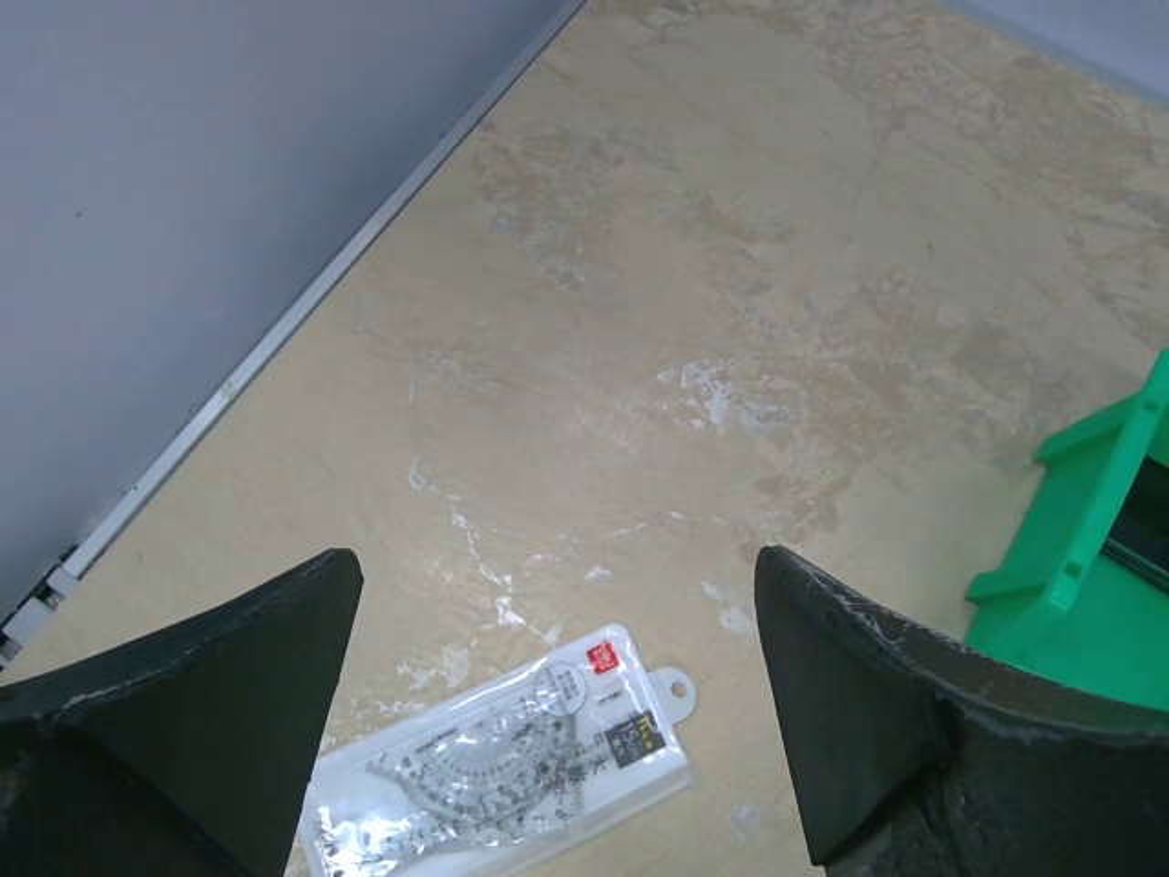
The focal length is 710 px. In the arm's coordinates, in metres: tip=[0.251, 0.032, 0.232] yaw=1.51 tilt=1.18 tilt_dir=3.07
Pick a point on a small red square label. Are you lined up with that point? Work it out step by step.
Small red square label: pixel (603, 656)
Spot straight below the gripper: (565, 645)
Gap right in the picture ≈ 0.018 m
Gap up in the picture ≈ -0.006 m
Picture right, in the arm's axes = (cos(yaw), sin(yaw)) = (cos(1.51), sin(1.51)) = (0.061, 0.998)
Picture up, in the arm's axes = (-sin(yaw), cos(yaw)) = (-0.998, 0.061)
Move = gap right × picture right + gap up × picture up = 0.018 × (0.061, 0.998) + (-0.006) × (-0.998, 0.061) = (0.007, 0.018) m
Goal = tip + move = (0.251, 0.032) + (0.007, 0.018) = (0.258, 0.050) m
Distance to move = √(0.007² + 0.018²) = 0.019 m
Lined up (within 0.02 m)? 0.019 < 0.02, so yes
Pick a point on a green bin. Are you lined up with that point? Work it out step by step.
Green bin: pixel (1056, 612)
Spot straight below the gripper: (565, 645)
Gap right in the picture ≈ 0.200 m
Gap up in the picture ≈ 0.005 m
Picture right, in the arm's axes = (cos(yaw), sin(yaw)) = (cos(1.51), sin(1.51)) = (0.061, 0.998)
Picture up, in the arm's axes = (-sin(yaw), cos(yaw)) = (-0.998, 0.061)
Move = gap right × picture right + gap up × picture up = 0.200 × (0.061, 0.998) + 0.005 × (-0.998, 0.061) = (0.007, 0.200) m
Goal = tip + move = (0.251, 0.032) + (0.007, 0.200) = (0.258, 0.232) m
Distance to move = √(0.007² + 0.200²) = 0.200 m
Lined up (within 0.02 m)? 0.200 ≥ 0.02, so no
